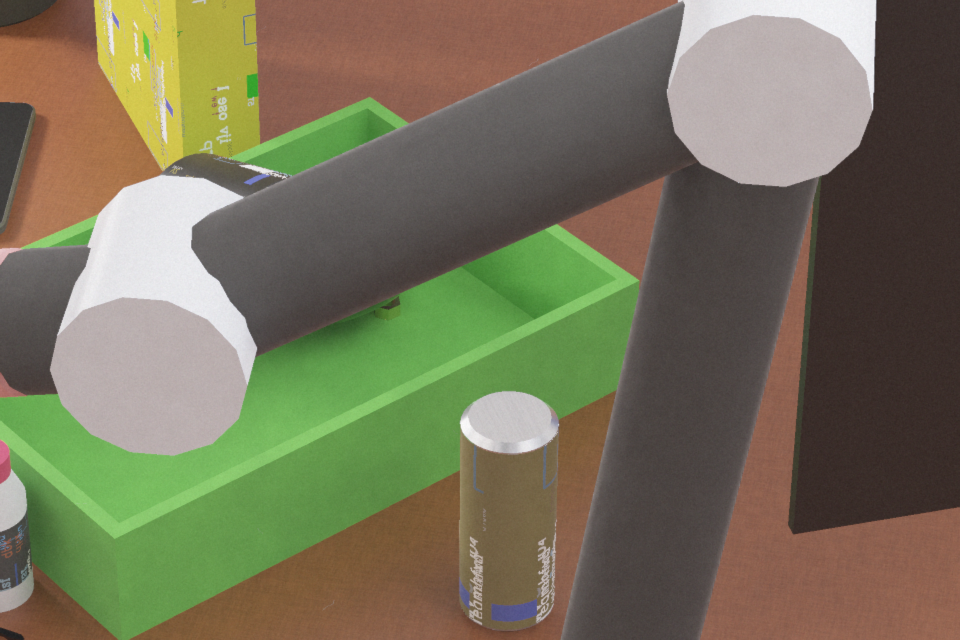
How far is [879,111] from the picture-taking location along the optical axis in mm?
1661

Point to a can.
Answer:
(508,510)

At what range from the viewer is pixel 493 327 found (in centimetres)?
217.2

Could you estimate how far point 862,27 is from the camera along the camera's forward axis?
4.686ft

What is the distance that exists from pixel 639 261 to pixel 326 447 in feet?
1.117

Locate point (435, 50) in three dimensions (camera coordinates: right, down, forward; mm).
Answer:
(-31, -188, 2438)

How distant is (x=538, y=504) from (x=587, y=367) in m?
0.216

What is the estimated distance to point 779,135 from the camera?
1.429 metres

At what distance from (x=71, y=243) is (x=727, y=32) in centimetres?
80.4

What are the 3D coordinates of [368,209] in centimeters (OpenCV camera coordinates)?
(-4.6, -4.6, 145.1)

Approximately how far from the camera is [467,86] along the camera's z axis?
240.1cm

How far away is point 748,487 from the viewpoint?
2052 mm

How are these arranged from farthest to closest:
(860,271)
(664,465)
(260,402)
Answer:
(260,402) → (860,271) → (664,465)

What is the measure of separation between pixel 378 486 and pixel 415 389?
63 mm

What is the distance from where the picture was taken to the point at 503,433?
73.83 inches

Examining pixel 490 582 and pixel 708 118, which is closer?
pixel 708 118

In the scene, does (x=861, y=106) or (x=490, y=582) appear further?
(x=490, y=582)

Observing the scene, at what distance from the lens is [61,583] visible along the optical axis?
1972mm
